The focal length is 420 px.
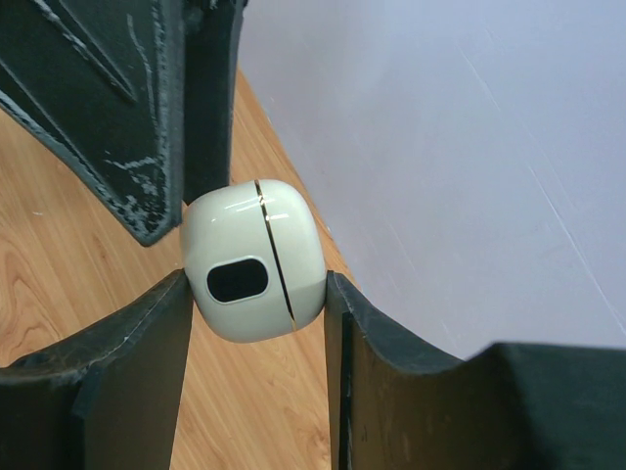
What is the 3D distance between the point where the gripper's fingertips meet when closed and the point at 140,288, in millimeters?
253

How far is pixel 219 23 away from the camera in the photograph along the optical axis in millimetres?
141

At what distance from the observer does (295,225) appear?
13.0 cm

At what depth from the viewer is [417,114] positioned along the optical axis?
1.347 feet

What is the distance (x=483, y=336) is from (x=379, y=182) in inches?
7.47

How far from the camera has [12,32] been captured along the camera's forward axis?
0.295 ft

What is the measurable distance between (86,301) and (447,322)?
360 millimetres

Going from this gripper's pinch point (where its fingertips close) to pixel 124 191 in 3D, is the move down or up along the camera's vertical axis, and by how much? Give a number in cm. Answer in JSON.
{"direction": "up", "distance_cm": 2.8}

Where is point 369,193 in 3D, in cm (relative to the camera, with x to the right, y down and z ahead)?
(6.1, -4.6, 47.6)

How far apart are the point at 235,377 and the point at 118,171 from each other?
32.8cm

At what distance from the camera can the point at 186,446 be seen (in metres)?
0.34

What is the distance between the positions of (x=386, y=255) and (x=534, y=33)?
249mm

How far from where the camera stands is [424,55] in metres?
0.39

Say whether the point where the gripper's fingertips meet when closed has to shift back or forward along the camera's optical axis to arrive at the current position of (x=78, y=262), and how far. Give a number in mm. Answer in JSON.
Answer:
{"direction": "forward", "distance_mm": 187}

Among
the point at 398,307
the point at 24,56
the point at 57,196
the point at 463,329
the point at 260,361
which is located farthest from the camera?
the point at 398,307

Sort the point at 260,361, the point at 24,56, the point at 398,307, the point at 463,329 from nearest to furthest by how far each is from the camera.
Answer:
the point at 24,56
the point at 260,361
the point at 463,329
the point at 398,307

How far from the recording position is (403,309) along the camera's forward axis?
50.0cm

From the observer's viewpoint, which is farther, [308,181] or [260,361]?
[308,181]

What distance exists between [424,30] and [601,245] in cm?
22.9

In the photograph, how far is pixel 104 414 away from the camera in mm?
69

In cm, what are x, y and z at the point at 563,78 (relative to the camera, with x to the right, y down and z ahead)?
(18.5, -11.6, 33.0)

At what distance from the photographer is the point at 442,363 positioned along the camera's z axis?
0.07m

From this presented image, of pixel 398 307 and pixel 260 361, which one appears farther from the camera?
pixel 398 307

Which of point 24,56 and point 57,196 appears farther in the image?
point 57,196

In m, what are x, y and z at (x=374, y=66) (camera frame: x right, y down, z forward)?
(0.059, -0.167, 0.421)

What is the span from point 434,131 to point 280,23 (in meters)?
0.22

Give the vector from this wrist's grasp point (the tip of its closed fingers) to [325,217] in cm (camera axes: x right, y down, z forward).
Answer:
(3.6, -3.9, 38.2)
